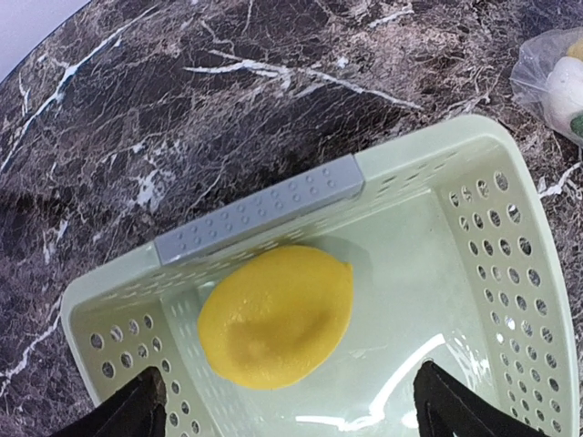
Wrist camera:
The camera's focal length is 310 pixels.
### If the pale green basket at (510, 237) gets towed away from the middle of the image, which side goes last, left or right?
Left.

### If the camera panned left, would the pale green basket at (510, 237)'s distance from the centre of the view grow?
Yes.

